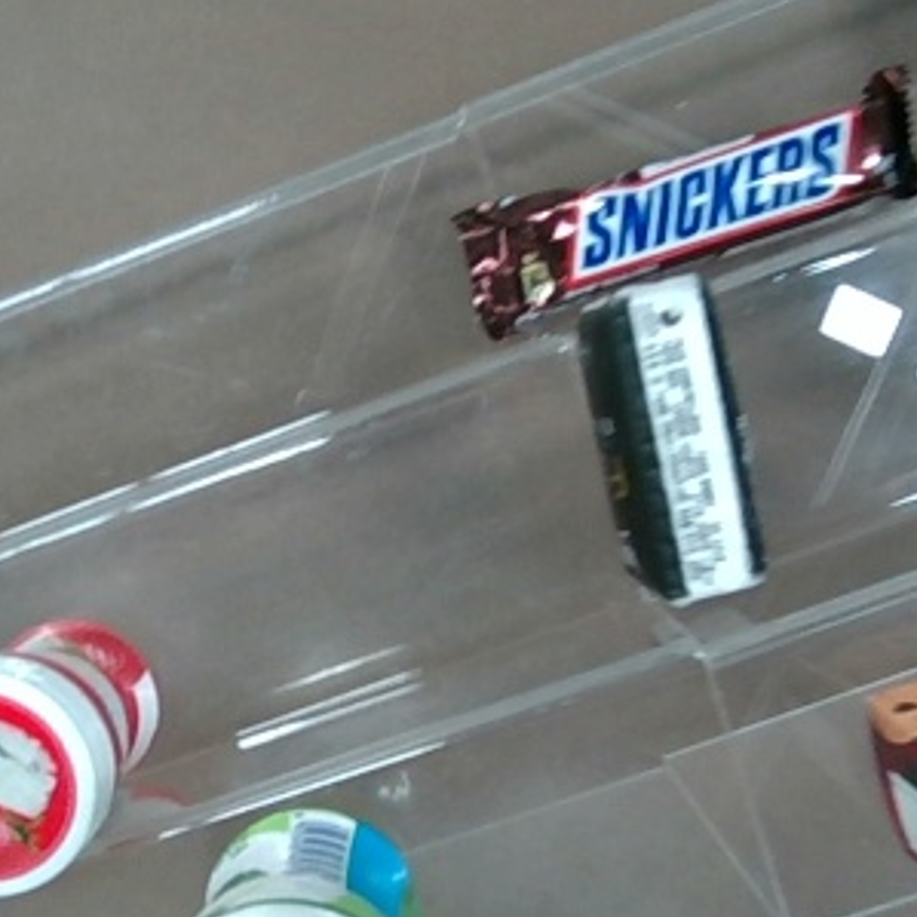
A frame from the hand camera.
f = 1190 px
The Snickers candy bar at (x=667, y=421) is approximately 3.4 cm in width.
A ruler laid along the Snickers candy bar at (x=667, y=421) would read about 7.4 cm.
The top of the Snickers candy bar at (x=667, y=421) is 14.5 cm above the table.
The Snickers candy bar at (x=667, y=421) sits 27.7 cm from the camera.
